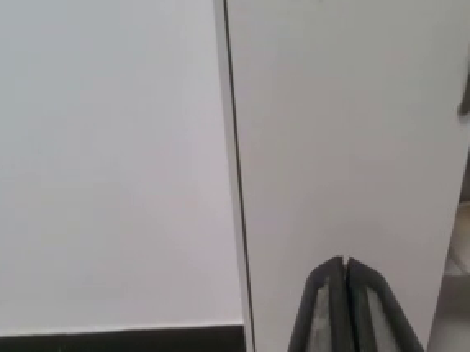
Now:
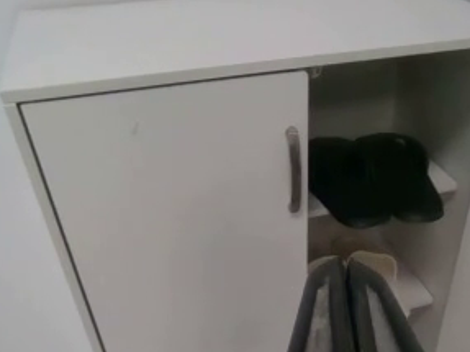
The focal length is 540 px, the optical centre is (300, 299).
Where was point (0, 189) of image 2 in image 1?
[175, 89]
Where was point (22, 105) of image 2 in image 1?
out of view
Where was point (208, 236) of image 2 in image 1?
[374, 127]
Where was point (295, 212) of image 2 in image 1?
[463, 116]
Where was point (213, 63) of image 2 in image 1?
out of view
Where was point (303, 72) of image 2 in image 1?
out of view
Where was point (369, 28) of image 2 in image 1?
out of view
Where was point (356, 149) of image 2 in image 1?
out of view
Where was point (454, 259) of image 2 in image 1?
out of view
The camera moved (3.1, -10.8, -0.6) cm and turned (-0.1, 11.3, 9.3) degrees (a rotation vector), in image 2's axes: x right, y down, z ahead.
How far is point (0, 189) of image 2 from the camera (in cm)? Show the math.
Same point in image 1: (175, 89)
Lens distortion: small
Without the rotation = (175, 89) rotated by (0.1, -11.3, -9.3) degrees = (20, 106)
Disparity in y = 106 - 189 = -83 px
Pixels from centre = 106 - 299 = -193 px
Depth = (focal length * move down - pixels from centre * move ahead) / disparity = (540 * (-10.8) - (-193) * (-0.6)) / (-83) = (-5832 - 115.8) / (-83) = -5947.8 / (-83) = 71.7 cm
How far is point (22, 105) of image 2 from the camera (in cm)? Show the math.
Same point in image 1: out of view, so can't triangulate
Depth: about 40.6 cm
